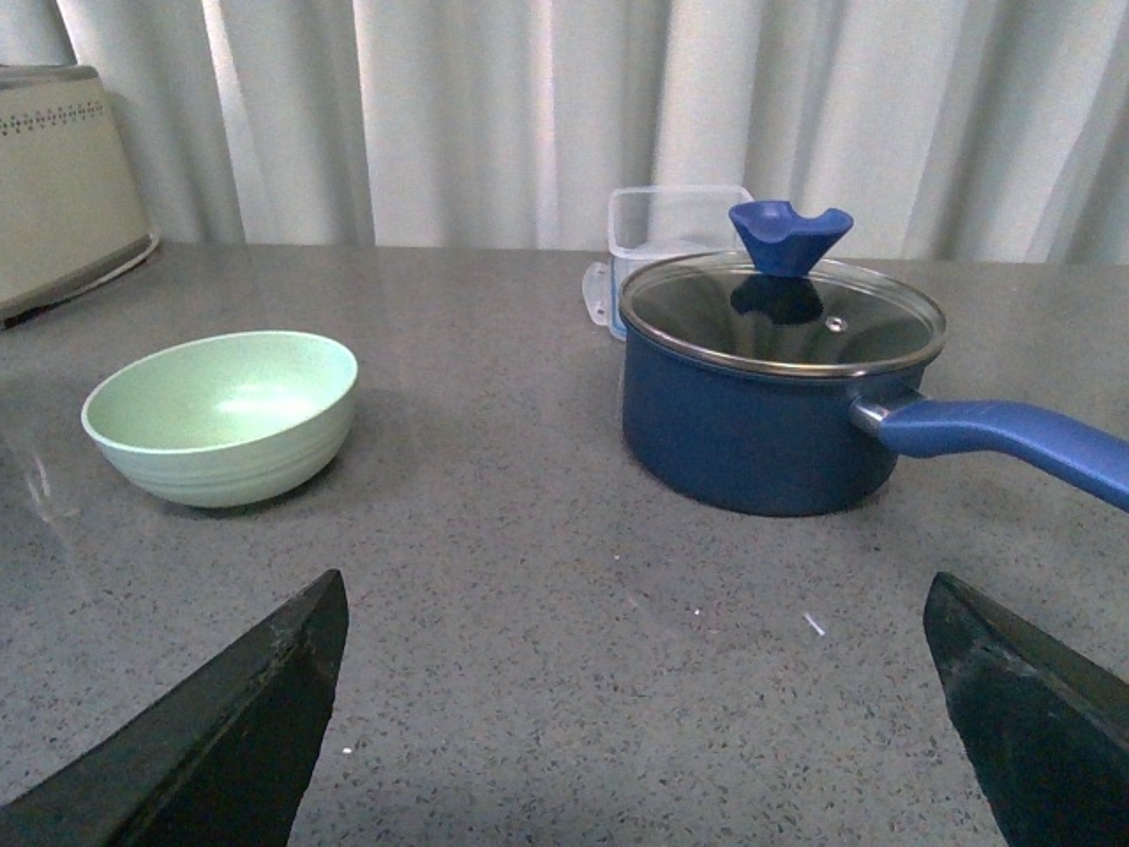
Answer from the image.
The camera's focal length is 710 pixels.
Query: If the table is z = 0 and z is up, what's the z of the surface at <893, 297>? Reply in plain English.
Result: Measured up from the table, the surface at <893, 297> is at 9.3 centimeters.
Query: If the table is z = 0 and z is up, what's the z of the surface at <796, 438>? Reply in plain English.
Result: The surface at <796, 438> is 5.2 centimeters above the table.
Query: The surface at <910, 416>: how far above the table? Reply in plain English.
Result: Measured up from the table, the surface at <910, 416> is at 7.7 centimeters.
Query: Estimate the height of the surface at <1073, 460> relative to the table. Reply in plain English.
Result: The surface at <1073, 460> is 9.3 centimeters above the table.
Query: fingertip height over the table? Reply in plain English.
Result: The fingertips are 15.8 centimeters off the table.
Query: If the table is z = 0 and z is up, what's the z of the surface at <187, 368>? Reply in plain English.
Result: The surface at <187, 368> is 4.7 centimeters above the table.
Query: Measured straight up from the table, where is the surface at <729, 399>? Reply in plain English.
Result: The surface at <729, 399> is 6.9 centimeters above the table.
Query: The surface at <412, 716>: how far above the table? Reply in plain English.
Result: Relative to the table, the height of the surface at <412, 716> is 0.0 centimeters.
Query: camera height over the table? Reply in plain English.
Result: The camera is 22.9 centimeters above the table.
